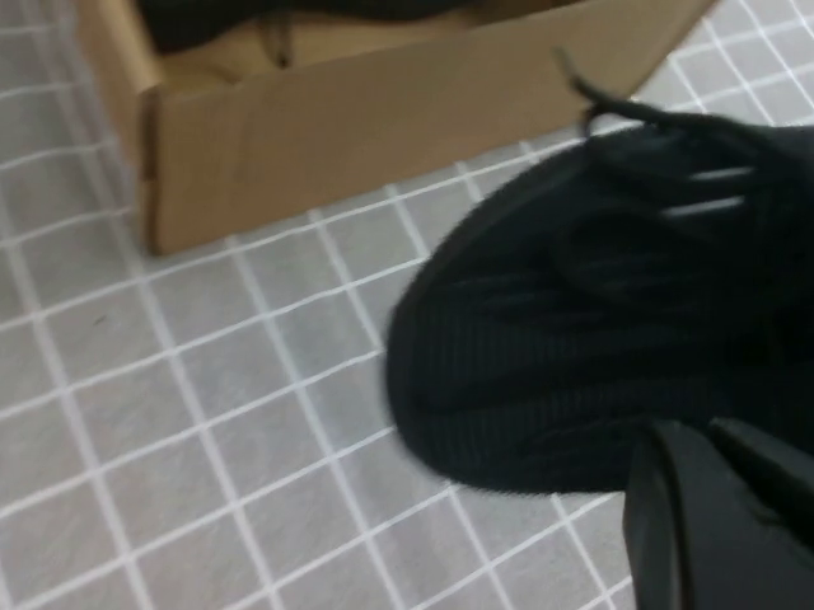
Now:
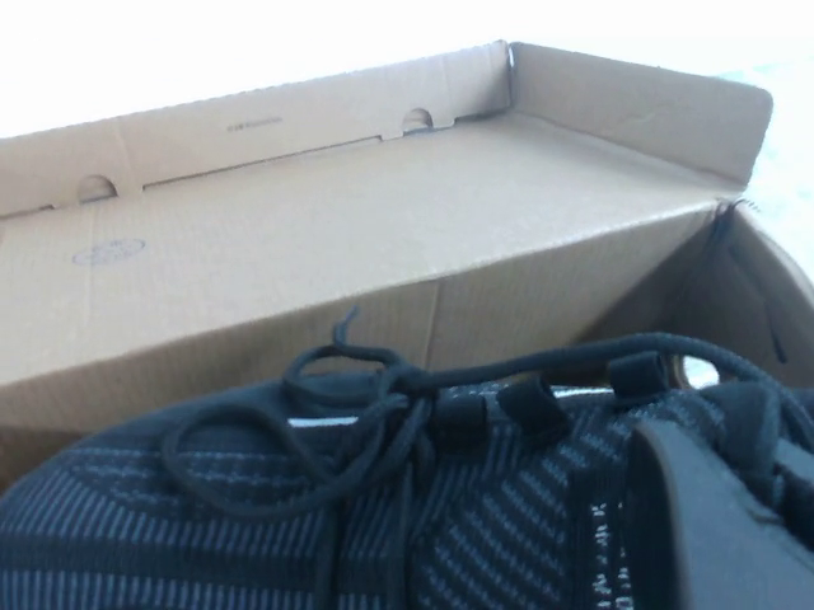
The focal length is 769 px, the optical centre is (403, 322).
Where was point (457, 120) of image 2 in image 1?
out of view
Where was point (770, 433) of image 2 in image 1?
on the gripper
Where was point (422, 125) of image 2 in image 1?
out of view
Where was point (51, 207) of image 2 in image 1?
out of view
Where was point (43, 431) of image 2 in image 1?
out of view
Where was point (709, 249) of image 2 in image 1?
out of view
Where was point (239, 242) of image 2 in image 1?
out of view
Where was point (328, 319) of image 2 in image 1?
out of view
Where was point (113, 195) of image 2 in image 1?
out of view
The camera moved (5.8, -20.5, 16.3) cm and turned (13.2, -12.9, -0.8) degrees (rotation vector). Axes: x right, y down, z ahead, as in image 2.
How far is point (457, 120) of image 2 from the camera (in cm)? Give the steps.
In image 1: out of view, so can't triangulate
Depth by eye ≈ 49.6 cm
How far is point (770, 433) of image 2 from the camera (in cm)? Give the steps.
In image 1: it moves with the camera, so can't triangulate
Depth by eye ≈ 10.3 cm
